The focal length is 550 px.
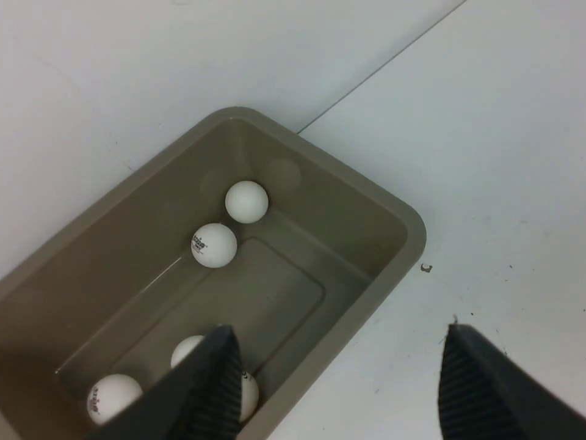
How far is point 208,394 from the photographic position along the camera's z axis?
0.092 meters

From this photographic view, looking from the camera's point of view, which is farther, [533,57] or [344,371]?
[533,57]

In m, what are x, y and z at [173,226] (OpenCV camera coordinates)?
(-0.103, 0.006, 0.485)

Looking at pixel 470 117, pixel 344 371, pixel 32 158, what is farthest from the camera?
pixel 470 117

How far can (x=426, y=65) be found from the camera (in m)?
0.648

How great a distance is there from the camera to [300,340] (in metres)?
0.452

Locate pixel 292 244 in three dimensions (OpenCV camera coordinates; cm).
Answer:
(-0.1, 2.3, 50.8)

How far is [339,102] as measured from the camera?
0.620 metres

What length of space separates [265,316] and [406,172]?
20.7 centimetres

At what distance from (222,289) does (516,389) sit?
0.413m

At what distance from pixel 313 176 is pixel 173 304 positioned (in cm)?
16.4

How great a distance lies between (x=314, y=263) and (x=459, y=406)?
15.46 inches

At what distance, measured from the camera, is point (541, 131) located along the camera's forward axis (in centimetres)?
57.0

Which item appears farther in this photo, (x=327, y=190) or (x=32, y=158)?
(x=327, y=190)

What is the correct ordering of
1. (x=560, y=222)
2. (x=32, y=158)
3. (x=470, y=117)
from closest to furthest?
(x=32, y=158), (x=560, y=222), (x=470, y=117)

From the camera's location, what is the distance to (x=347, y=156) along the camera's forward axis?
57.1 centimetres

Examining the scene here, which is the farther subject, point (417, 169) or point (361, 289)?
point (417, 169)

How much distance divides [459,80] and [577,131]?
0.140 metres

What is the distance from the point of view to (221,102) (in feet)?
1.582

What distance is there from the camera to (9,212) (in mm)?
395

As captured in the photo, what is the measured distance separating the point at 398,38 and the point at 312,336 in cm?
37.6

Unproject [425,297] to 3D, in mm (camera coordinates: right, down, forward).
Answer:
(113, 67, 466)

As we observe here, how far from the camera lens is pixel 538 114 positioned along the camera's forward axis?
1.918 ft
